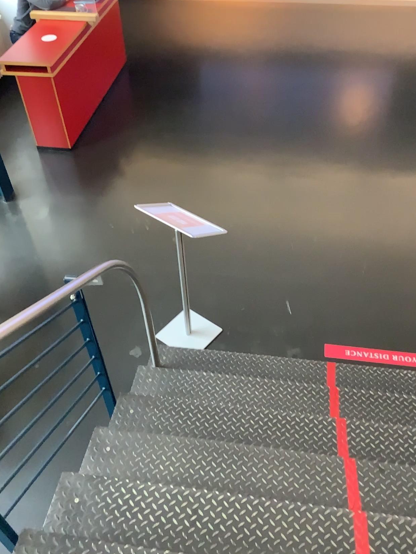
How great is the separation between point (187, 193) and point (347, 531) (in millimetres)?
3293

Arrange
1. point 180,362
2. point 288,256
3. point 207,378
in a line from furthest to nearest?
point 288,256
point 180,362
point 207,378

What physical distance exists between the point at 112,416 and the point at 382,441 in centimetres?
131

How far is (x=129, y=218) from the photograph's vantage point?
14.9 feet

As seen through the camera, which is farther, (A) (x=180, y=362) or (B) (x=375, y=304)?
(B) (x=375, y=304)

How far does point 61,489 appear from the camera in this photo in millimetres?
2088

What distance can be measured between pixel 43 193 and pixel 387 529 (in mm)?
3976

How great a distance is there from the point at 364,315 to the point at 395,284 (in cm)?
38

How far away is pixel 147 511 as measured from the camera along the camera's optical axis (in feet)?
6.58

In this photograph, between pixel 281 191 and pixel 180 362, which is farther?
pixel 281 191

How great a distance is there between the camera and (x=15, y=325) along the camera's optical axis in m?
1.63

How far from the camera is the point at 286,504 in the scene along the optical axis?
2043 millimetres

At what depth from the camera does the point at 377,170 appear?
4.91 metres

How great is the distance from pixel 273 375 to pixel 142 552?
1514 millimetres

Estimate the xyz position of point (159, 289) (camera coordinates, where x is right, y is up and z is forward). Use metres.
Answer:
(-0.36, -0.09, 4.03)

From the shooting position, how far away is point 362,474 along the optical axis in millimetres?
2237

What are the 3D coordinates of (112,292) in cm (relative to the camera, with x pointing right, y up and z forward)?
(-68, -11, 384)

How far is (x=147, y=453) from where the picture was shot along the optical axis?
7.76ft

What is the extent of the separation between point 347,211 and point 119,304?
2.07 metres

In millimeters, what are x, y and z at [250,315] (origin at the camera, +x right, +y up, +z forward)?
(302, -266, 3776)

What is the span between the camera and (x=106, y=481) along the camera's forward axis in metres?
2.18

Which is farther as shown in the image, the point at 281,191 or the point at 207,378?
the point at 281,191

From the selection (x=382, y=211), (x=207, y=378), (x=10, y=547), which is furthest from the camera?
(x=382, y=211)
